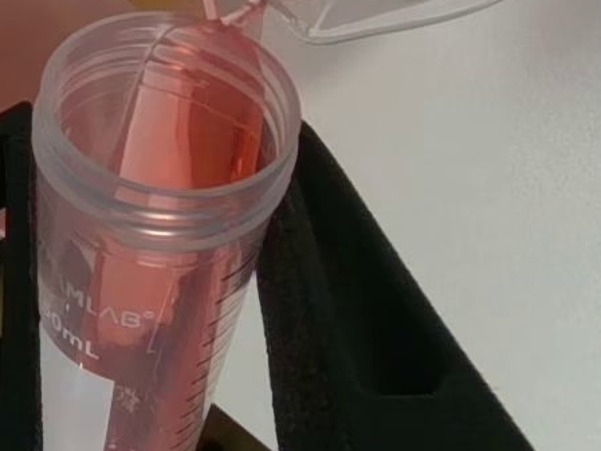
The camera's distance to point (578, 432) comes out to 321 millimetres.
In camera coordinates, point (234, 215) has a depth of 104 millimetres.
In this photo, of point (522, 329) and point (522, 50), the more distant one is point (522, 329).
Seen from the camera, point (505, 18) lies at a depth of 251 millimetres.
From where the picture was taken, point (407, 427) is about 79 millimetres away.
From the lens, point (573, 359) is about 305 millimetres away.
The distance separating point (505, 18) and point (522, 50) is roughly 10 millimetres.
The distance from point (578, 432) to point (234, 215) is 246 millimetres.
